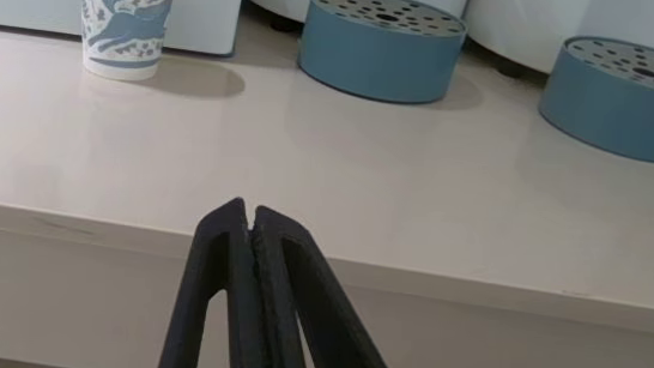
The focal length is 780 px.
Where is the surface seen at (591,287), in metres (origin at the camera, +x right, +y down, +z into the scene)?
(0.128, 0.052, 0.415)

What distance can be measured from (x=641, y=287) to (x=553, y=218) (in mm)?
66

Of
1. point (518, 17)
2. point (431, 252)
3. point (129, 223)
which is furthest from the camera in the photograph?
point (518, 17)

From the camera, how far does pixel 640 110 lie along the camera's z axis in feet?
1.913

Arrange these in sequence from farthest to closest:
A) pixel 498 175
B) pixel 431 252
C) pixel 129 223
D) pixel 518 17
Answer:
pixel 518 17, pixel 498 175, pixel 431 252, pixel 129 223

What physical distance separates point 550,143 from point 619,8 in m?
0.144

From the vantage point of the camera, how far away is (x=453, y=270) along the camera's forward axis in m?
0.398

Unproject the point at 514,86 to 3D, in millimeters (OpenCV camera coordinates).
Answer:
(149, -78, 695)

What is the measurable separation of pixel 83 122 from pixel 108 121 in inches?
0.61

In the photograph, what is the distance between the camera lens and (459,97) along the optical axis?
2.097 ft

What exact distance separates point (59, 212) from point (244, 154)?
0.133 meters

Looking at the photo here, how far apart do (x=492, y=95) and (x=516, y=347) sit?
0.946 feet

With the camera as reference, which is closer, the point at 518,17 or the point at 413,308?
the point at 413,308

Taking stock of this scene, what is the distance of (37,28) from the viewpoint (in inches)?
22.31

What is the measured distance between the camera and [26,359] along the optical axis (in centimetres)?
40.7

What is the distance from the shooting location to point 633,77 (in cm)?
59.4

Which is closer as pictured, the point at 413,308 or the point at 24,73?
the point at 413,308

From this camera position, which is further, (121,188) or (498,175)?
(498,175)

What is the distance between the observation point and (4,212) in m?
0.356

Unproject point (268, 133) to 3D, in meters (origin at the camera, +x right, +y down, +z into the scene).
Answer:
(-0.038, -0.031, 0.499)

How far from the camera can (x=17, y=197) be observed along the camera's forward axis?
363 millimetres

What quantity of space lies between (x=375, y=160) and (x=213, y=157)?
10.3 centimetres

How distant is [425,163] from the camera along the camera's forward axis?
0.508m
